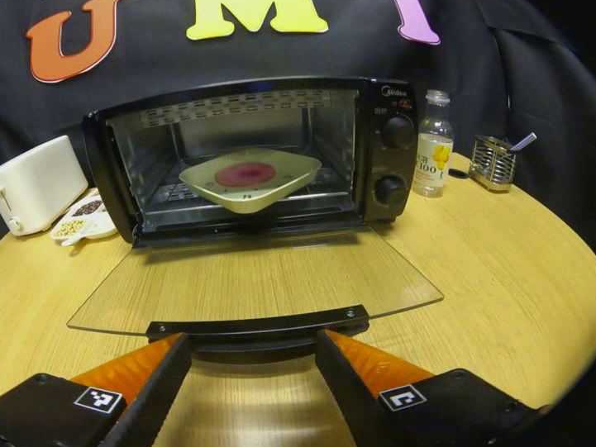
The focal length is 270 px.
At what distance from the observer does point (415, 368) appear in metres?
0.092

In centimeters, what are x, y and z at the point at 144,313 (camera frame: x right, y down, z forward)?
(-13.6, 9.4, 19.6)

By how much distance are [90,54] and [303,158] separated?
0.577 metres

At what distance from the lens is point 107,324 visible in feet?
0.586

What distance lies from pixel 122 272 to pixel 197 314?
0.120m

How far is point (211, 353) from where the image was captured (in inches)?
5.33

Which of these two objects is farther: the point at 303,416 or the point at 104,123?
the point at 104,123

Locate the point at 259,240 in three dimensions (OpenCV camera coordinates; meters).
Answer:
(-0.042, 0.021, 0.292)

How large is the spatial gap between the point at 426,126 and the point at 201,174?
1.030 ft

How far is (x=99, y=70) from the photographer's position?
0.364m

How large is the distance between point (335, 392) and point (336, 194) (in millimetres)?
218

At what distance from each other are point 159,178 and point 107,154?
117mm

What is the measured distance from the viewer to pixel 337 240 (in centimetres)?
28.8

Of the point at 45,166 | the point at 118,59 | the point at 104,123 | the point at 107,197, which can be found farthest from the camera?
the point at 118,59

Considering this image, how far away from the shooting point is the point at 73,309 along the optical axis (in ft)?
0.611

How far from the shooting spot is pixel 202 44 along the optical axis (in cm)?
41.2

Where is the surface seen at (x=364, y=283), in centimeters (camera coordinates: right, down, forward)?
(6.1, 6.1, 23.0)

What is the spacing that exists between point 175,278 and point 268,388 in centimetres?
15.6

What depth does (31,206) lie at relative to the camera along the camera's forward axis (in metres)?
0.271

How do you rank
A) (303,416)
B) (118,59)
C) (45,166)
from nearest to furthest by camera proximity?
(303,416) → (45,166) → (118,59)

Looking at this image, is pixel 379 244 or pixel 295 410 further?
pixel 379 244

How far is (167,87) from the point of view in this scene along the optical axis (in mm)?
439
